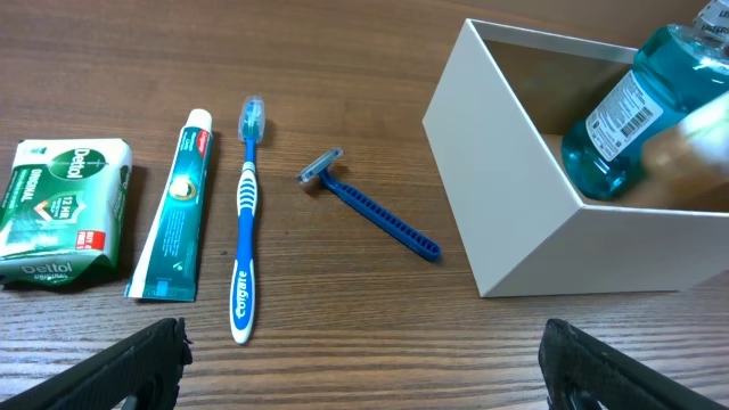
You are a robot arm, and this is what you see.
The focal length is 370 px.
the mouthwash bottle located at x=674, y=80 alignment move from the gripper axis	right: 22 cm, then up: 4 cm
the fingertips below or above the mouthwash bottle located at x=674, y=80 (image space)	below
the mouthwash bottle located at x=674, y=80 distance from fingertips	31 cm
